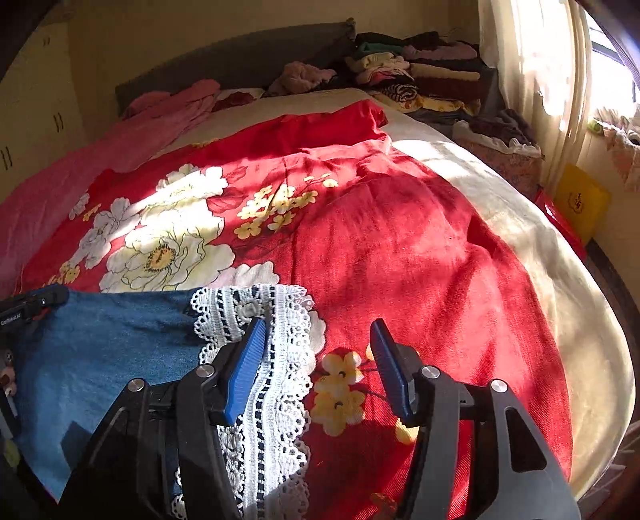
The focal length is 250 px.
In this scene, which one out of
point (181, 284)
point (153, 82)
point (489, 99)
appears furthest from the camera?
point (153, 82)

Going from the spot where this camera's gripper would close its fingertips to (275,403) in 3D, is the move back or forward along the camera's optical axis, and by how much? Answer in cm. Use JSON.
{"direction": "back", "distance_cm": 3.5}

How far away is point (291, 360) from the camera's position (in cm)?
11.1

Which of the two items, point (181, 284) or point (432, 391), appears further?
point (181, 284)

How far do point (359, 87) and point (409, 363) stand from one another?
1693mm

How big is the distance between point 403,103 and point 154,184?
1.38 m

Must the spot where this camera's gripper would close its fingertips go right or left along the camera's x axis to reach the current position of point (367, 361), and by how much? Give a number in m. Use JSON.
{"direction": "right", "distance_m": 0.026}

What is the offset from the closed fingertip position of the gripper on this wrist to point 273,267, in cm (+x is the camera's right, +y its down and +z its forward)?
(-3.3, -3.4, 4.5)

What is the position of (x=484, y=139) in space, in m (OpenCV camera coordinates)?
(0.845, -0.626, 0.919)

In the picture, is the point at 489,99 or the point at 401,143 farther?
the point at 489,99

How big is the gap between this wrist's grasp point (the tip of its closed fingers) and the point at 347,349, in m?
0.02

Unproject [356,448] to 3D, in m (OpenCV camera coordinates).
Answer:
(0.017, 0.082, 0.085)

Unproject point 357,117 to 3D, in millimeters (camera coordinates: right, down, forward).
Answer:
(69, -250, 365)

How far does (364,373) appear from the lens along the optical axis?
0.387 ft

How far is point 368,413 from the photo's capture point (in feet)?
0.32

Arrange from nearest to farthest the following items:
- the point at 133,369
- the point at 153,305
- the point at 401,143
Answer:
the point at 133,369
the point at 153,305
the point at 401,143

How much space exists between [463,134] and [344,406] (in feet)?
4.68

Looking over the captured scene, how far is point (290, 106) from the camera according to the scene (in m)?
0.88

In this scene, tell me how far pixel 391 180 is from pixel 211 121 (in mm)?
1079

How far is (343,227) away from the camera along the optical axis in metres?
0.19

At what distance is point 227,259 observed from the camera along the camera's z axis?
20.1cm

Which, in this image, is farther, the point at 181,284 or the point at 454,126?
the point at 454,126

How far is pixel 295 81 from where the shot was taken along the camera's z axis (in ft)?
4.04

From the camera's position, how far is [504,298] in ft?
0.46

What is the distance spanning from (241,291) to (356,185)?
0.540 feet

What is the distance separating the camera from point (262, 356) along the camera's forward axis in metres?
0.11

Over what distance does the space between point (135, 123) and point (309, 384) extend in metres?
1.39
